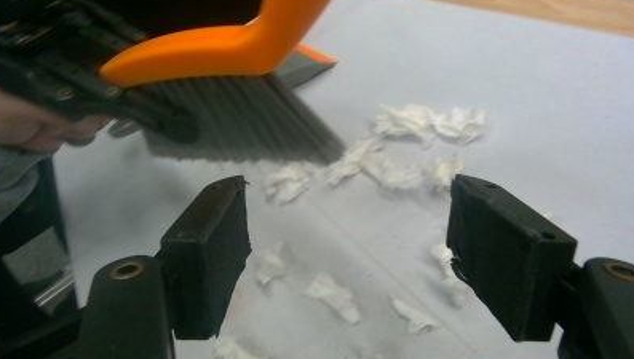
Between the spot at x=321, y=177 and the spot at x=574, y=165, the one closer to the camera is the spot at x=574, y=165.
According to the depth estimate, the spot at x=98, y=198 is 372 millimetres from the camera.
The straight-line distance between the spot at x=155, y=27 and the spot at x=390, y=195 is 199 millimetres.
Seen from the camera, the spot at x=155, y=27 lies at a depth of 223 millimetres.
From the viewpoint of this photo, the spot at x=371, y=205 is 265 millimetres away.
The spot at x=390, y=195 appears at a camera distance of 265 millimetres.
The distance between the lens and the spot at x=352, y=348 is 203 millimetres.
